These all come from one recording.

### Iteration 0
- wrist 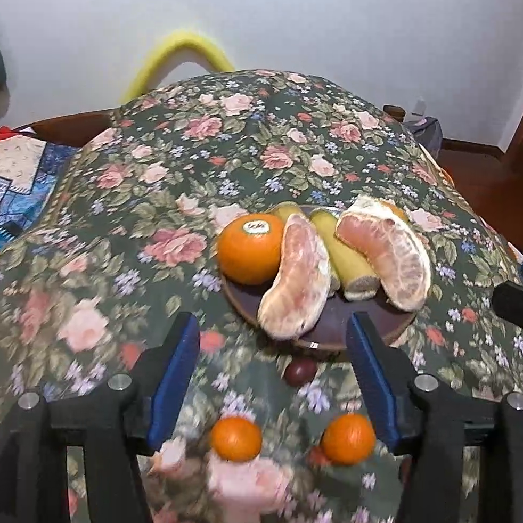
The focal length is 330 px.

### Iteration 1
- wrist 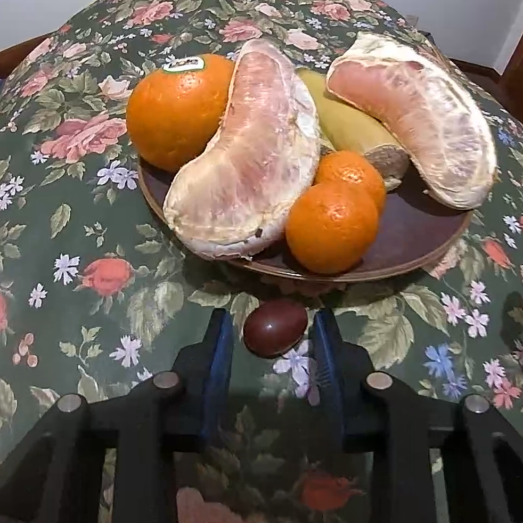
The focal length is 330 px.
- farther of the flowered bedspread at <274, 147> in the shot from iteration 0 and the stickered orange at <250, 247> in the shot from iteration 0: The flowered bedspread
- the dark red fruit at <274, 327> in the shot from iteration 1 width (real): 27 millimeters
